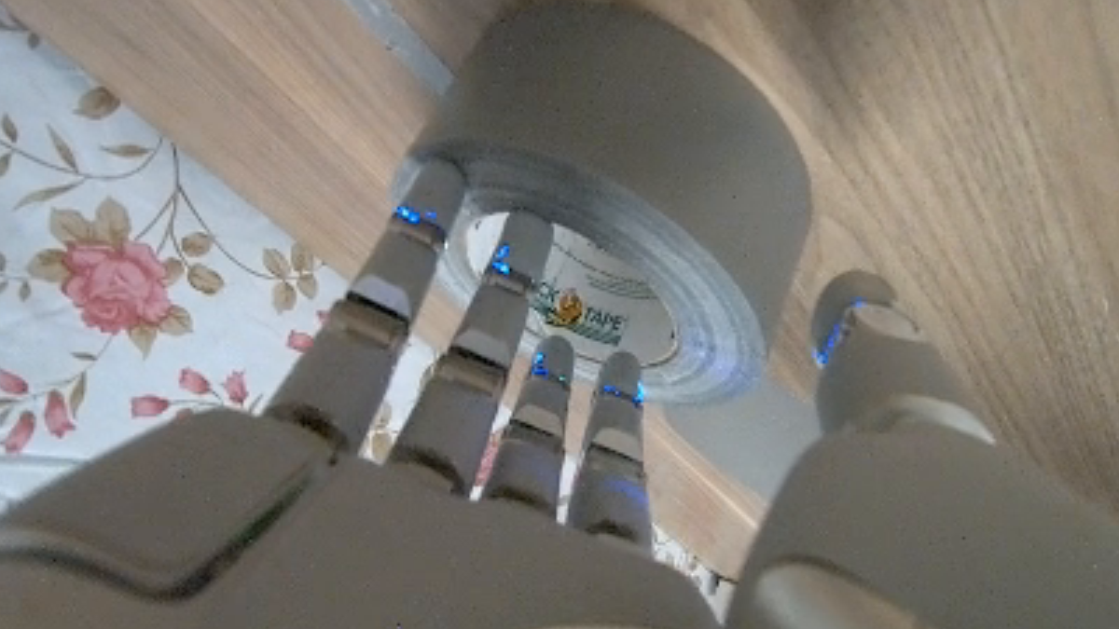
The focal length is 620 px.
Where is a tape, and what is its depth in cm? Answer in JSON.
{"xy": [608, 129], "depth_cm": 15.4}
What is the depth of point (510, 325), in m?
0.141
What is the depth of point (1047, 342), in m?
0.195
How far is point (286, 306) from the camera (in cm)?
45.4
